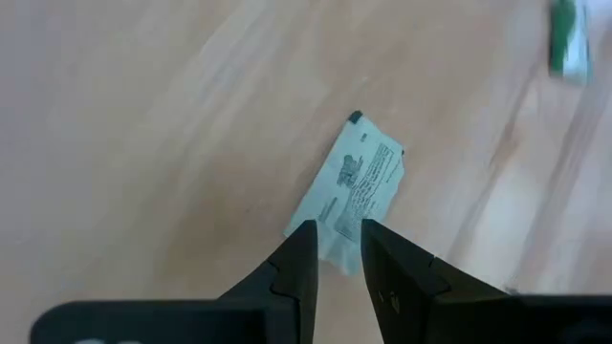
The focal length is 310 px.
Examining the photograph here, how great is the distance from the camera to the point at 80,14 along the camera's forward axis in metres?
0.089

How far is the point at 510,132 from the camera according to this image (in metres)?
0.169

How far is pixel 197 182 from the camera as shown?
4.00 inches

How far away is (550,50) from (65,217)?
0.254m

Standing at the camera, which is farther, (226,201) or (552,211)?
(552,211)

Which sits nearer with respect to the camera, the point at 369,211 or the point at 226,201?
the point at 226,201

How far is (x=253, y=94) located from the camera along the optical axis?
110 mm

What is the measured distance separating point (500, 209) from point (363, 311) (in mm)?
96

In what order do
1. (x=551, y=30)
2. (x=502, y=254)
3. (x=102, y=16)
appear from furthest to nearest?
(x=551, y=30), (x=502, y=254), (x=102, y=16)

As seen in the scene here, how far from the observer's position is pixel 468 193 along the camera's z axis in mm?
154

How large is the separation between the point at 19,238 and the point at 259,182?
68 millimetres

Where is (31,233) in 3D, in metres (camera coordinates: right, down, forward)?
(-0.076, 0.016, 0.084)

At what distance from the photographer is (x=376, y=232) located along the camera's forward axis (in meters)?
0.093

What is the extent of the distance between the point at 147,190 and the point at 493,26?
18.5 cm

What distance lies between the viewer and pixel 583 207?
0.198 metres

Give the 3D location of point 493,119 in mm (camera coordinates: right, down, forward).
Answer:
(99, -29, 163)

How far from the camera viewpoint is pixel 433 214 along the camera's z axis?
0.144 m

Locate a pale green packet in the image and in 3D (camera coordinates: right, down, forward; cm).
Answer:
(356, 191), at (1.9, 0.7, 12.5)
